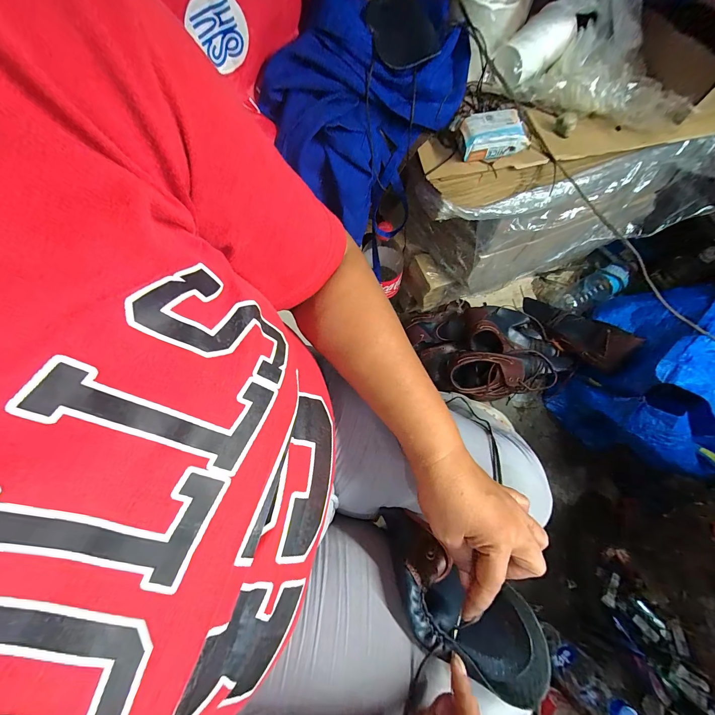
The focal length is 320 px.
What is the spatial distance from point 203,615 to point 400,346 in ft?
0.682

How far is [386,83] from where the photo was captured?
1.257 ft

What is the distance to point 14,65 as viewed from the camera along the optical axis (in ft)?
0.311

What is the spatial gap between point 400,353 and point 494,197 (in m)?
0.331

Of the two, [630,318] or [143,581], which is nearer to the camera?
[143,581]

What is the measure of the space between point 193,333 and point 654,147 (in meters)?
0.636

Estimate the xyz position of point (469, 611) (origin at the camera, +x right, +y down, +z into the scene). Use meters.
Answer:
(0.089, 0.201, 0.254)

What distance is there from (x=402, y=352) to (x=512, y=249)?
1.405ft

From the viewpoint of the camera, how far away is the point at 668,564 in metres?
0.444

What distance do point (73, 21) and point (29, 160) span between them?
50 millimetres

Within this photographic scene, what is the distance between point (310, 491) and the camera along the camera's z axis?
0.224 m

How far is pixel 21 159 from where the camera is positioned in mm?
96

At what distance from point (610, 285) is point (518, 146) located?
1.973 feet

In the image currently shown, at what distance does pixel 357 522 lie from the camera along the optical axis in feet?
1.221

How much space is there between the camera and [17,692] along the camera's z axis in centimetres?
10.0

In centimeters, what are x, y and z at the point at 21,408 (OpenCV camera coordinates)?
(-11.6, 1.8, 11.1)

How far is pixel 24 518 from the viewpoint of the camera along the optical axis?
107mm

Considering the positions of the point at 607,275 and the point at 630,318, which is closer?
the point at 630,318

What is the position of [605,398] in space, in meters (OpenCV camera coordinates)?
(0.463, 0.077, 0.596)

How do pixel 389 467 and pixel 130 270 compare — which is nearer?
pixel 130 270

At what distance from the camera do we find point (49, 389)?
11.6 cm

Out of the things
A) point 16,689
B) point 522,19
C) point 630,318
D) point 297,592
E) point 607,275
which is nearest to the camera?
point 16,689

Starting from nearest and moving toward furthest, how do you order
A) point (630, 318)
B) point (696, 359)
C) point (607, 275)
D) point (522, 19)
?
point (522, 19), point (696, 359), point (630, 318), point (607, 275)
